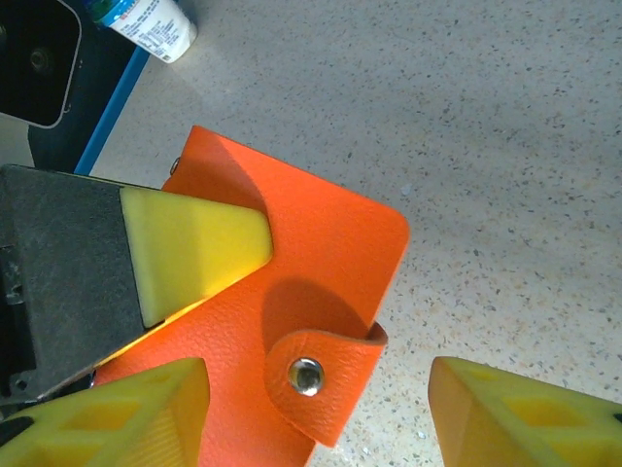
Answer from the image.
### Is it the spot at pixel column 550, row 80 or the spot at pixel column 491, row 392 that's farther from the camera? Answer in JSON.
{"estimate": "spot at pixel column 550, row 80"}

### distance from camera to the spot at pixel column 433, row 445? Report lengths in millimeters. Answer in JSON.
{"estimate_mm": 244}

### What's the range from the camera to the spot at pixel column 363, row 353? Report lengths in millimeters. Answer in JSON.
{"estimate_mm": 99}

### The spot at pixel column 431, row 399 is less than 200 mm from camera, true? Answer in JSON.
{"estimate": true}

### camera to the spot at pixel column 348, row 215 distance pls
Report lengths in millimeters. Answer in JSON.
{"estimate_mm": 105}

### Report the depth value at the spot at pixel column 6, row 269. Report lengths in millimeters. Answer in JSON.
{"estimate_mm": 92}

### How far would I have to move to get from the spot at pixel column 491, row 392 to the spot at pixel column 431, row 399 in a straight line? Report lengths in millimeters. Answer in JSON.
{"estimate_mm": 25}

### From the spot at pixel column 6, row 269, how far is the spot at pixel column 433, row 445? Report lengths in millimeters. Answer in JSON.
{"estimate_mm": 250}

